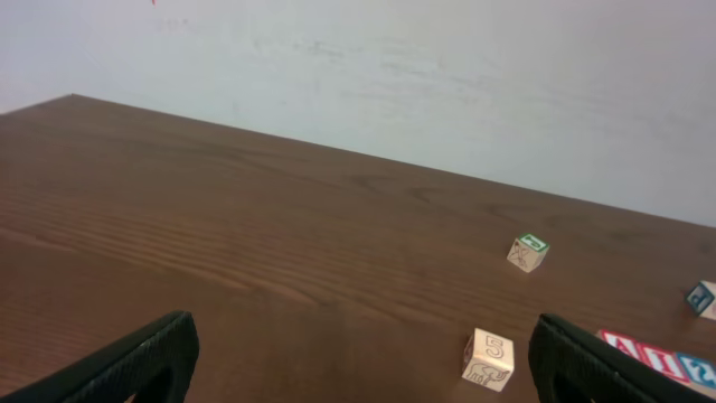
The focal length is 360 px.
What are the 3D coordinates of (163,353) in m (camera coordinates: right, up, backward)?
(-0.044, -0.034, -0.081)

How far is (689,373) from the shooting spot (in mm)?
287

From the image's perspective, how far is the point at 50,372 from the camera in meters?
0.23

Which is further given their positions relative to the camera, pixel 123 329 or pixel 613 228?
pixel 613 228

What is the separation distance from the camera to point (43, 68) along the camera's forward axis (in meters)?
0.63

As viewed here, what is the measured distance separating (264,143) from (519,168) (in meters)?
0.44

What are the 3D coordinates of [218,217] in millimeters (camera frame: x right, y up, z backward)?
(-157, -18, -402)

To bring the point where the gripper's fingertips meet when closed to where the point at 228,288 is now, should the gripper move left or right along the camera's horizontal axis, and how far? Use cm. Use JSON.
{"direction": "left", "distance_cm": 11.5}

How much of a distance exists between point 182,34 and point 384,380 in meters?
0.60

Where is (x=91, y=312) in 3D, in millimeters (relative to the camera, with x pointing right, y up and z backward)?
(-205, -84, -273)

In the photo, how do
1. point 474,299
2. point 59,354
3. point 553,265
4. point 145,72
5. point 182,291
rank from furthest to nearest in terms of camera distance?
point 145,72, point 553,265, point 474,299, point 182,291, point 59,354

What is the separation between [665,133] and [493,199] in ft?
1.01

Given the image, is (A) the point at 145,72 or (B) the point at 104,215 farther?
(A) the point at 145,72

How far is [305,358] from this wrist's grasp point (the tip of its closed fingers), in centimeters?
20.0

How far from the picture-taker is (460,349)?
0.30 meters

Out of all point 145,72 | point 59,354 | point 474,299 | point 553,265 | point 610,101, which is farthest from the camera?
point 145,72

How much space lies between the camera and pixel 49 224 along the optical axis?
34.6cm

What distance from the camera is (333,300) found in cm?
32.7

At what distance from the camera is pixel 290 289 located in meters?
0.33

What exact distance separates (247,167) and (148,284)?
0.24 meters

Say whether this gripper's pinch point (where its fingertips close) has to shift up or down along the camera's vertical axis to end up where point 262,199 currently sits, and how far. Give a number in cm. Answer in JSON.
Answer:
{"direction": "up", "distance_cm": 3.6}

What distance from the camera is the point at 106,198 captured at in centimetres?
39.6

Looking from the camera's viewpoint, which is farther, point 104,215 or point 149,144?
point 149,144

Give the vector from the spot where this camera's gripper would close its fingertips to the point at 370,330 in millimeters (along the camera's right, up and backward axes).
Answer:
(9, -75, -210)

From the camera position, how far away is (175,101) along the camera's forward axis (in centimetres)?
63.8

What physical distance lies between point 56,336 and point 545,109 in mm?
663

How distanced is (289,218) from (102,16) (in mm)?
493
